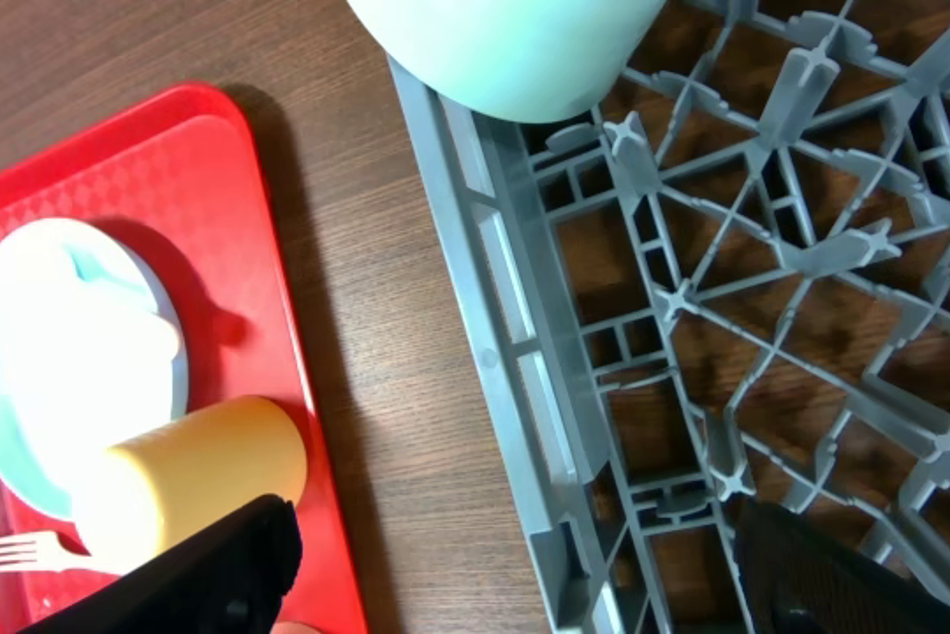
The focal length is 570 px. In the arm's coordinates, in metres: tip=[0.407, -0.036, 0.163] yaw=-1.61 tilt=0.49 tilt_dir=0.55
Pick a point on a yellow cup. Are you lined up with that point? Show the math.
Yellow cup: pixel (168, 481)
Where the gripper would land: (623, 386)
Offset right in the picture: about -0.186 m
Offset up in the picture: about -0.042 m
Picture right, in the arm's axes = (cos(yaw), sin(yaw)) = (cos(-1.61), sin(-1.61)) = (-0.039, -0.999)
Picture up, in the arm's axes = (-sin(yaw), cos(yaw)) = (0.999, -0.039)
Move = offset right * picture right + offset up * picture up = -0.186 * (-0.039, -0.999) + (-0.042) * (0.999, -0.039) = (-0.035, 0.187) m
Goal = tip + move = (0.407, -0.036) + (-0.035, 0.187) = (0.372, 0.151) m
Length of the move = sqrt((-0.035)^2 + 0.187^2) = 0.190 m
Lined up (within 0.02 m)? 0.190 >= 0.02, so no
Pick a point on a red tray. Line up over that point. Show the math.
Red tray: pixel (153, 176)
Where the gripper would land: (623, 386)
Offset right in the picture: about -0.282 m
Offset up in the picture: about 0.110 m
Picture right, in the arm's axes = (cos(yaw), sin(yaw)) = (cos(-1.61), sin(-1.61)) = (-0.039, -0.999)
Picture up, in the arm's axes = (-sin(yaw), cos(yaw)) = (0.999, -0.039)
Move = offset right * picture right + offset up * picture up = -0.282 * (-0.039, -0.999) + 0.110 * (0.999, -0.039) = (0.121, 0.277) m
Goal = tip + move = (0.407, -0.036) + (0.121, 0.277) = (0.528, 0.241) m
Length of the move = sqrt(0.121^2 + 0.277^2) = 0.302 m
Already lined up (within 0.02 m)? 0.302 >= 0.02, so no
